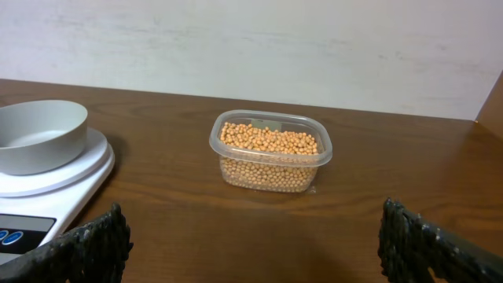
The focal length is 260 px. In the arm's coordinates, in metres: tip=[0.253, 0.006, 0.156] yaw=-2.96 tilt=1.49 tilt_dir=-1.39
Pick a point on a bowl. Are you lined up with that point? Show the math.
Bowl: at (44, 124)
Going straight down, the gripper lands: below the picture
Offset right in the picture ≈ -0.276 m
Offset up in the picture ≈ 0.243 m
Picture right, in the arm's axes = (cos(yaw), sin(yaw)) = (cos(-2.96), sin(-2.96)) = (-0.984, -0.181)
Picture up, in the arm's axes = (-sin(yaw), cos(yaw)) = (0.181, -0.984)
Move = offset right * picture right + offset up * picture up = -0.276 * (-0.984, -0.181) + 0.243 * (0.181, -0.984) = (0.316, -0.189) m
Goal = tip + move = (0.253, 0.006) + (0.316, -0.189) = (0.569, -0.183) m
Length of the move = sqrt(0.316^2 + (-0.189)^2) = 0.368 m
Lined up (within 0.02 m)? 0.368 >= 0.02, so no
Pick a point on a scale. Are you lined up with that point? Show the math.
Scale: at (44, 197)
Going straight down, the gripper lands: below the picture
Offset right in the picture ≈ -0.219 m
Offset up in the picture ≈ 0.145 m
Picture right, in the arm's axes = (cos(yaw), sin(yaw)) = (cos(-2.96), sin(-2.96)) = (-0.984, -0.181)
Picture up, in the arm's axes = (-sin(yaw), cos(yaw)) = (0.181, -0.984)
Move = offset right * picture right + offset up * picture up = -0.219 * (-0.984, -0.181) + 0.145 * (0.181, -0.984) = (0.242, -0.103) m
Goal = tip + move = (0.253, 0.006) + (0.242, -0.103) = (0.495, -0.097) m
Length of the move = sqrt(0.242^2 + (-0.103)^2) = 0.263 m
Lined up (within 0.02 m)? 0.263 >= 0.02, so no
